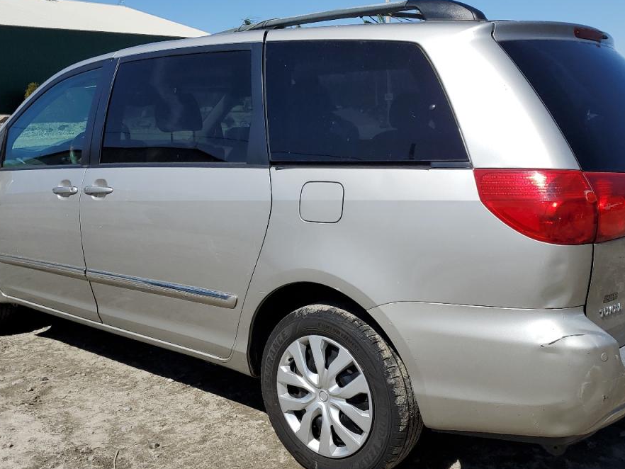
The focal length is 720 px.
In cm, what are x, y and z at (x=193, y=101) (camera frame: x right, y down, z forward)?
(-59, -66, 359)

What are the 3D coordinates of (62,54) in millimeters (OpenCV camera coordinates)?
(-14883, -10703, 43339)

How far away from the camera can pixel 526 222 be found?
2.43 meters

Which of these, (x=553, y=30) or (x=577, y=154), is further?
(x=553, y=30)

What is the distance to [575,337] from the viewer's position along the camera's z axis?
7.84 feet

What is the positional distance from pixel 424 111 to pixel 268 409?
4.81 feet

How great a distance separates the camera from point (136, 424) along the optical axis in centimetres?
367

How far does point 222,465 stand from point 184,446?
28cm

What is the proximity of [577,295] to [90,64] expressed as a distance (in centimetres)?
311

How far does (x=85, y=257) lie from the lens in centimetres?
402

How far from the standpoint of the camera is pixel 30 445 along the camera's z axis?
3.45m

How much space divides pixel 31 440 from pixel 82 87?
6.66 ft

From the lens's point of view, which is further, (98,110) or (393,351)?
(98,110)

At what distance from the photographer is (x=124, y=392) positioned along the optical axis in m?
4.08

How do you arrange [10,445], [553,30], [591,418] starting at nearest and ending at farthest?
[591,418], [553,30], [10,445]

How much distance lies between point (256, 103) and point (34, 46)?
4297 centimetres

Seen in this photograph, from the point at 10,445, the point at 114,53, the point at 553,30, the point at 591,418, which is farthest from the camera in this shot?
the point at 114,53

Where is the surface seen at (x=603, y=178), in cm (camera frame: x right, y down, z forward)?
(100, -19, 248)

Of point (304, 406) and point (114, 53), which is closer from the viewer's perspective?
point (304, 406)

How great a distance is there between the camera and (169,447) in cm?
340

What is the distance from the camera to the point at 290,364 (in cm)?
312

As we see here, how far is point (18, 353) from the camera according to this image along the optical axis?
15.6 feet

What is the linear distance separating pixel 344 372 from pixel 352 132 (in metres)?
0.97
